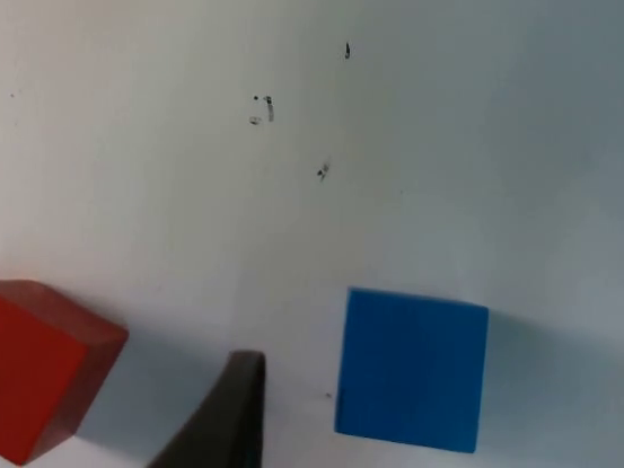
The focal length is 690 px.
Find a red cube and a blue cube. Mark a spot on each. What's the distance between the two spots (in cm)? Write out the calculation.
Red cube: at (23, 368), depth ≈ 24.3 cm
Blue cube: at (411, 370), depth ≈ 23.6 cm
Offset across the image ≈ 13.5 cm
Depth offset = 24.3 - 23.6 = 0.7 cm
Distance = sqrt(offset across the image^2 + depth offset^2) = sqrt(13.5^2 + 0.7^2) = 13.5 cm
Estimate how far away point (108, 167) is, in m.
0.299
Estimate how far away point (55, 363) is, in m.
0.243
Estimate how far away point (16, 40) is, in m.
0.306
